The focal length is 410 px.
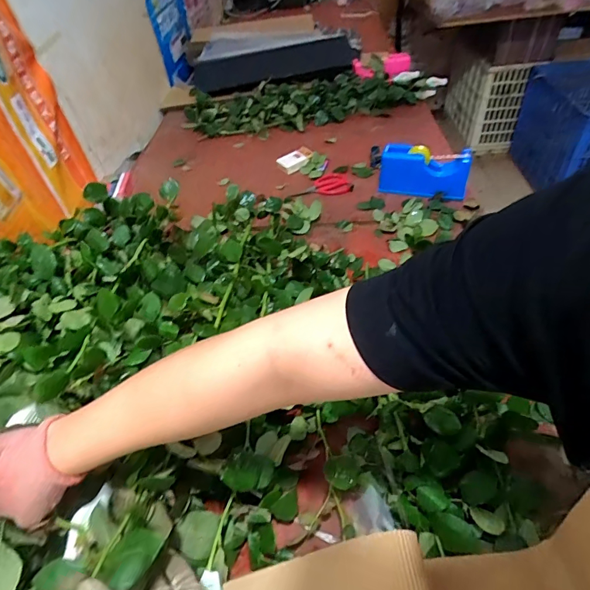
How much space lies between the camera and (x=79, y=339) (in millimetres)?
537

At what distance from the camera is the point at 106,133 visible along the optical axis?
1199 millimetres

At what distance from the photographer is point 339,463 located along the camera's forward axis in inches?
18.95

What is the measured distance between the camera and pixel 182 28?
2053 millimetres

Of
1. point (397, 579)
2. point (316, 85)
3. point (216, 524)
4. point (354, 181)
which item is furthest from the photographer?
point (316, 85)

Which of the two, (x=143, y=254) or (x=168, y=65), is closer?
(x=143, y=254)

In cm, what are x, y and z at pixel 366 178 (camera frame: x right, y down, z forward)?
(19.2, -31.3, 108.6)

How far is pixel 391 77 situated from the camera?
1.531 metres

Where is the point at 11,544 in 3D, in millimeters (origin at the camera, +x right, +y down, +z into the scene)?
(-262, 230, 375)

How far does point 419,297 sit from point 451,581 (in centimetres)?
32.7

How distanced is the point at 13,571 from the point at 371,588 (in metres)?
0.308

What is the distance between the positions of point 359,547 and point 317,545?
0.181 m

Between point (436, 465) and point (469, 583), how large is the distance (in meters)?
0.114

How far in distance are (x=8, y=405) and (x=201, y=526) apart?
0.275 meters

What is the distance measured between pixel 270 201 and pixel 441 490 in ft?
1.801

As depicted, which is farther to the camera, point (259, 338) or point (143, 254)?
point (143, 254)

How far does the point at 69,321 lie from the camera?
22.41 inches

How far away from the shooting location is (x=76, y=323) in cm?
57.1

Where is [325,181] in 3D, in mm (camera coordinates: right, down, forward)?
(80, -301, 1073)

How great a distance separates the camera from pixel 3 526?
1.227ft

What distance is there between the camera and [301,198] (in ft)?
3.192

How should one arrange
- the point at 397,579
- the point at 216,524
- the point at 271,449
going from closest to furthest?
1. the point at 397,579
2. the point at 216,524
3. the point at 271,449
